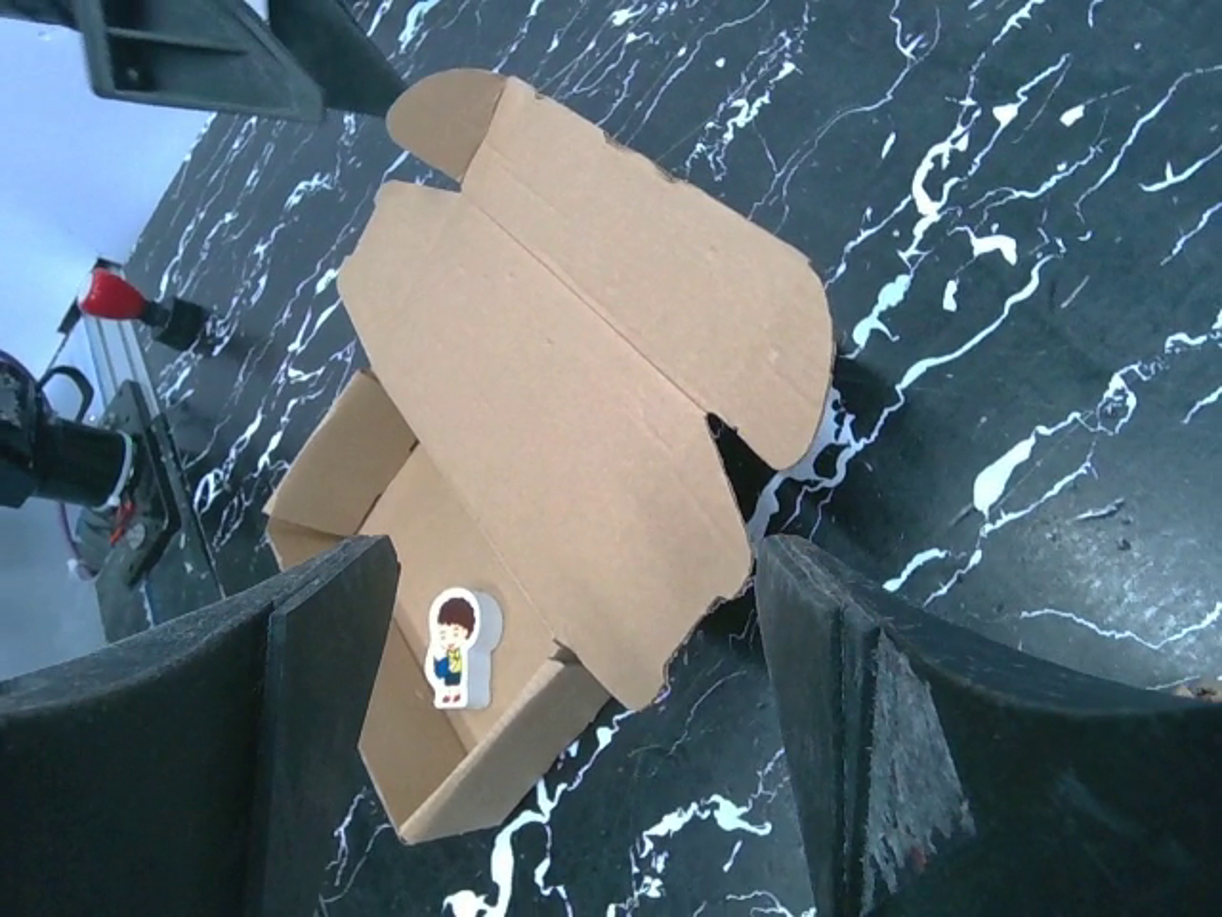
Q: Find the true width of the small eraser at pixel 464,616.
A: Approx. 2.8 cm.
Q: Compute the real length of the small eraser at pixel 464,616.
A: Approx. 4.8 cm.
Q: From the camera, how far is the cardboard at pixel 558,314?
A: Approx. 25.8 cm.
